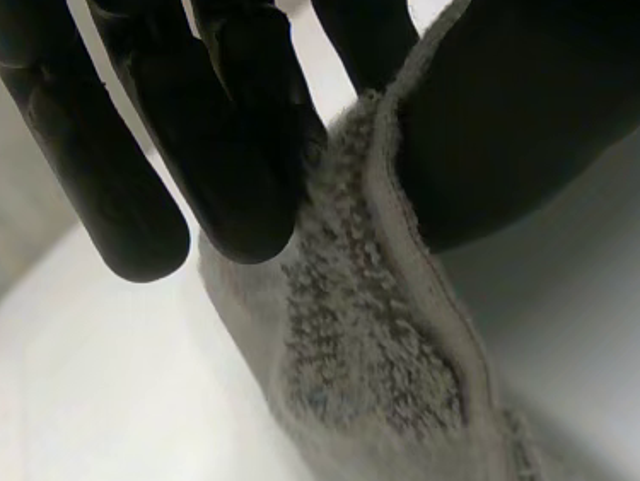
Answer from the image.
larger camera distance the surface at (x=171, y=290) or the surface at (x=48, y=333): the surface at (x=48, y=333)
larger camera distance the surface at (x=231, y=475) or the surface at (x=72, y=403): the surface at (x=72, y=403)
larger camera distance the surface at (x=115, y=391) or the surface at (x=198, y=408): the surface at (x=115, y=391)
the surface at (x=209, y=316) depth estimate: 0.414 metres
dist the surface at (x=72, y=403) to the surface at (x=115, y=391): 0.049 metres
